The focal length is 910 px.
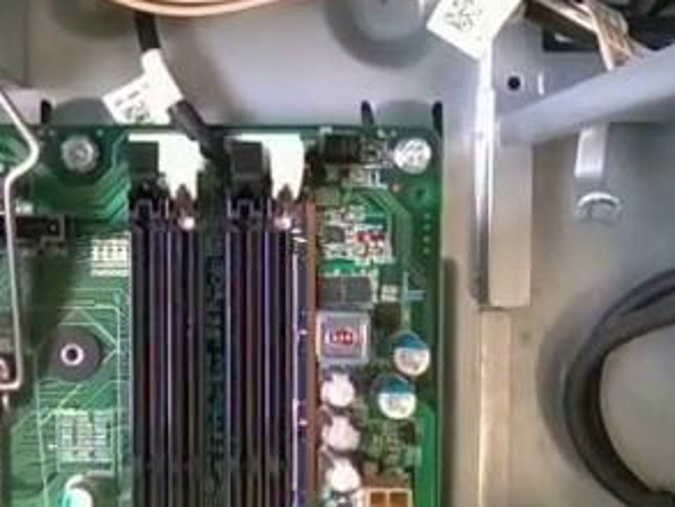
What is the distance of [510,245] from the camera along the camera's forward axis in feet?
0.687

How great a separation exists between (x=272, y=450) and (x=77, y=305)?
0.052 meters

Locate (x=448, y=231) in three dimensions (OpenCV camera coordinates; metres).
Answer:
(0.024, -0.005, 0.210)

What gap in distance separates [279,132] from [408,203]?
3.3 cm

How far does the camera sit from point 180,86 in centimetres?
20.3

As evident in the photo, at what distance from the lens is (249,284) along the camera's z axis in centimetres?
19.1

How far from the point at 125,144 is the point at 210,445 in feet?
0.219

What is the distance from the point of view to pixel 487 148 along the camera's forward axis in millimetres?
210

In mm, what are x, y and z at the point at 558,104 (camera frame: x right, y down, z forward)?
(40, -27, 172)

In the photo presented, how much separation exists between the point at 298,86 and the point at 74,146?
0.052 meters

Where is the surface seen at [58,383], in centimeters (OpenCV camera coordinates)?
(-6.0, 2.8, 19.1)

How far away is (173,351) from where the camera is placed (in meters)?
0.191

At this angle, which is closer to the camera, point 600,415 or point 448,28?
point 448,28

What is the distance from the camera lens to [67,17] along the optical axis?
0.654ft

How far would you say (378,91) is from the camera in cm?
21.0

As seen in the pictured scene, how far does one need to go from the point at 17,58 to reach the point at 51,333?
0.059 meters

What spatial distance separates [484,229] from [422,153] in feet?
0.078

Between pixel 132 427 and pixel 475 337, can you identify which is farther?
pixel 475 337

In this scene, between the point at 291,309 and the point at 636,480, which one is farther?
the point at 636,480

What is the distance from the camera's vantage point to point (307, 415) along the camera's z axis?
19.1cm

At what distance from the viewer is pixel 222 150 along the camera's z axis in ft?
0.608
